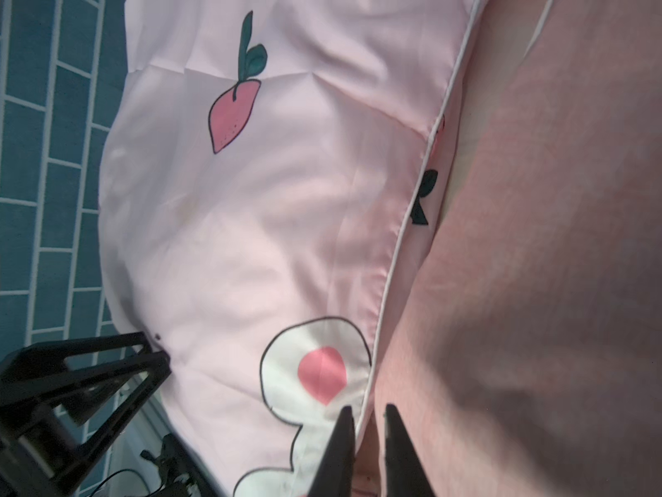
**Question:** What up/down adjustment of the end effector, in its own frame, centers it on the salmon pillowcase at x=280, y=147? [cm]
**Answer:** up by 7

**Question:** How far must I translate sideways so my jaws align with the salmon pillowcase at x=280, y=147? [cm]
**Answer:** left by 4

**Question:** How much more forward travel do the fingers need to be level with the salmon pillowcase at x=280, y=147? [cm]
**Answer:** 9

